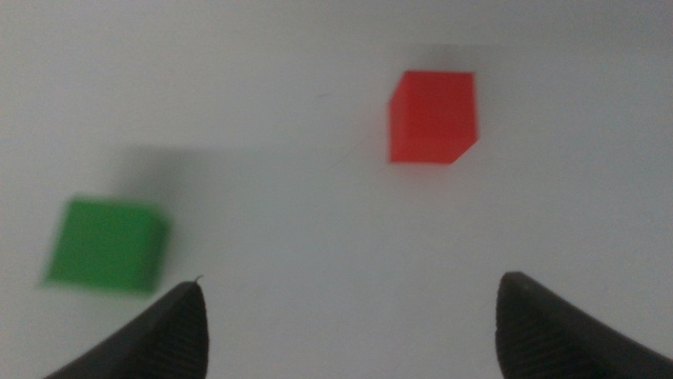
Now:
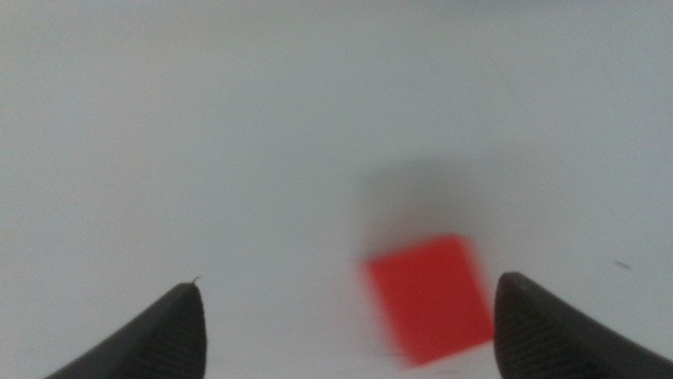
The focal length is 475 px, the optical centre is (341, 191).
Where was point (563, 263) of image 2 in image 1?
out of view
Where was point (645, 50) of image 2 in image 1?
out of view
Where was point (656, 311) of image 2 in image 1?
out of view
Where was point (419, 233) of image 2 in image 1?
hidden
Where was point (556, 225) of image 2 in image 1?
out of view
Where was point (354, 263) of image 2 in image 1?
hidden
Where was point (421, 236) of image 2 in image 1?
hidden
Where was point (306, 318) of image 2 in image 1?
out of view
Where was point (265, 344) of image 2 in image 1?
out of view
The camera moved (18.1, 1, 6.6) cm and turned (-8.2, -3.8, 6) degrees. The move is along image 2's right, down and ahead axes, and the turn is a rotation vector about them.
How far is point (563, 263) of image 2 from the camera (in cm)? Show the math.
In image 1: out of view, so can't triangulate
Depth by eye ≈ 27.4 cm
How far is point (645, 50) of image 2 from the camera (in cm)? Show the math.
In image 1: out of view, so can't triangulate
Depth by eye ≈ 28.4 cm
